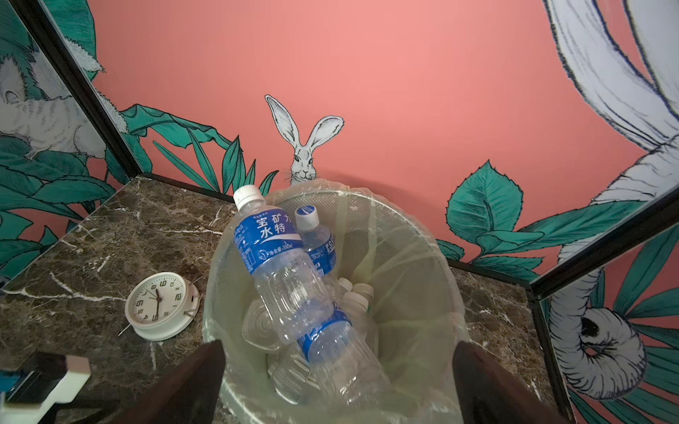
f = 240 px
For someone facing the lens head-on, which arm, left or right, could reach the white round clock without crossing their body?
Right
Compared with panning right, does panning the camera left carry more or less chance of the white round clock blocking the middle of the view?
More
Suppose the Pocari bottle at (293, 292) and the white round clock were shifted, keeping their distances from the camera, so it looked straight through both. Which would be at the back, the Pocari bottle at (293, 292) or the white round clock?
The white round clock
Consider two claims. First: the Pocari bottle at (293, 292) is farther from the lens than the white round clock. Second: the white round clock is farther from the lens than the Pocari bottle at (293, 292). Which one is correct, the first claim or the second claim?
The second claim
